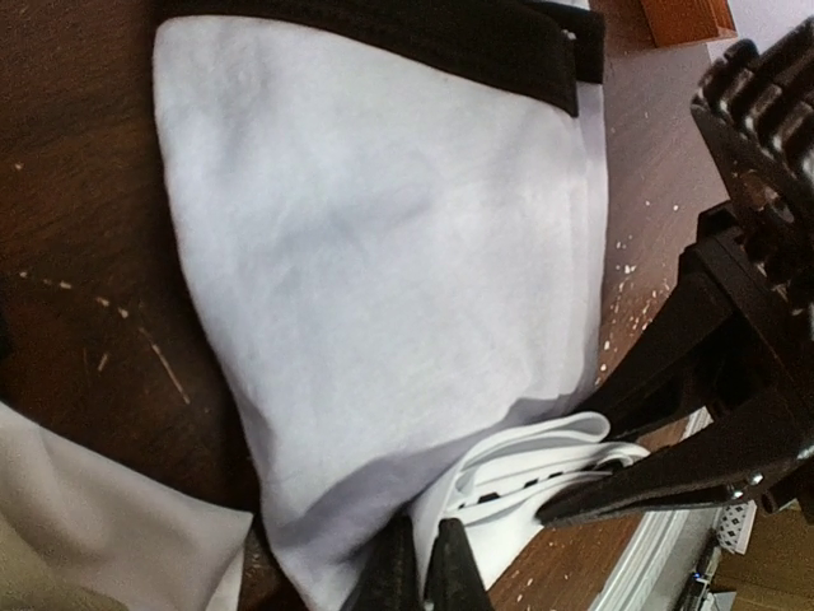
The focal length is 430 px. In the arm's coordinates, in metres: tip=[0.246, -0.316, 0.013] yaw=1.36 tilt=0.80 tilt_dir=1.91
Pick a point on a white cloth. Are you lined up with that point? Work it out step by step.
White cloth: at (120, 535)
Going straight down, the gripper lands at: (396, 520)
Gap right in the picture ≈ -0.065 m
Gap up in the picture ≈ 0.020 m (measured in the arm's xy plane; from this camera angle, the point appears below the landing spot)
Picture right, in the arm's axes = (cos(yaw), sin(yaw)) = (cos(1.36), sin(1.36)) = (0.209, 0.978)
Picture up, in the arm's axes = (-sin(yaw), cos(yaw)) = (-0.978, 0.209)
Move = gap right * picture right + gap up * picture up = -0.065 * (0.209, 0.978) + 0.020 * (-0.978, 0.209) = (-0.033, -0.059) m
Target = tip + move = (0.246, -0.316) + (-0.033, -0.059) = (0.213, -0.375) m
Distance to move = sqrt((-0.033)^2 + (-0.059)^2) = 0.068 m
Lined up (within 0.02 m)? 0.068 >= 0.02, so no
